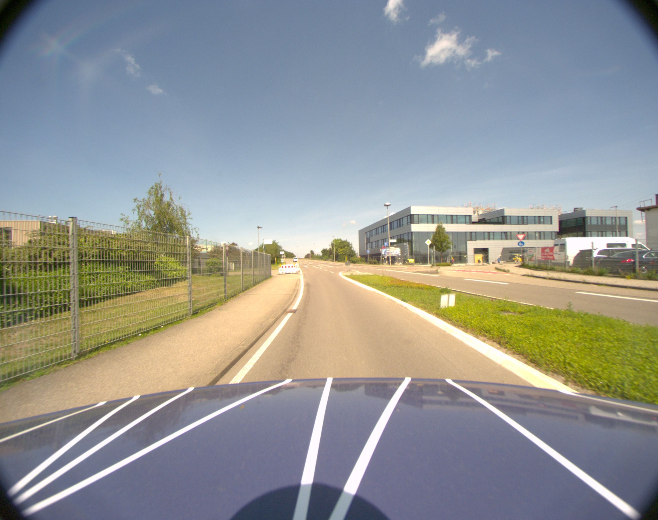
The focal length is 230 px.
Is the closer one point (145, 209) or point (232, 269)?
point (232, 269)

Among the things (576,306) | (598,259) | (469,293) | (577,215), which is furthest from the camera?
(577,215)

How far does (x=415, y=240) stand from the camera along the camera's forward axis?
5729 centimetres

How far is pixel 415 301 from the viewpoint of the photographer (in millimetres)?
8453

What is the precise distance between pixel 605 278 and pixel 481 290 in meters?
8.25

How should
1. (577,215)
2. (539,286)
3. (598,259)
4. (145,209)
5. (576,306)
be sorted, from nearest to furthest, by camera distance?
1. (576,306)
2. (539,286)
3. (598,259)
4. (145,209)
5. (577,215)

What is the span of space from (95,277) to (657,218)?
4374cm

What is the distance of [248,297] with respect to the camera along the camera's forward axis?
397 inches

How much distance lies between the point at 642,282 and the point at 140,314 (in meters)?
20.2

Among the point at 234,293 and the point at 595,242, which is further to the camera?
the point at 595,242

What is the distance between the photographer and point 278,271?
3480 cm

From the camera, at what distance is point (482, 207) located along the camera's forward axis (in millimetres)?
79360

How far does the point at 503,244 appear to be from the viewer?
61.8 m

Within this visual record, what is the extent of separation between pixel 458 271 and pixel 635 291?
46.8 ft

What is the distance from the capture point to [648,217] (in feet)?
78.0

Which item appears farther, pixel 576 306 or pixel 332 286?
pixel 332 286

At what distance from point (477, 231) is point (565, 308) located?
62702 mm

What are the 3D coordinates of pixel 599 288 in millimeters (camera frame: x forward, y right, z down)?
(10278, 11984, 1146)

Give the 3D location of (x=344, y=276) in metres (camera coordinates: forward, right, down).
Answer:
(22.25, 1.36, 1.30)

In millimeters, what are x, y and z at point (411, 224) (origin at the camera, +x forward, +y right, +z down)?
(57012, 20131, -9306)

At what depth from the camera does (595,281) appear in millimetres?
11776

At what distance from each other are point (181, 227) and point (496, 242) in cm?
7062

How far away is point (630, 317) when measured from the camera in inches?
231
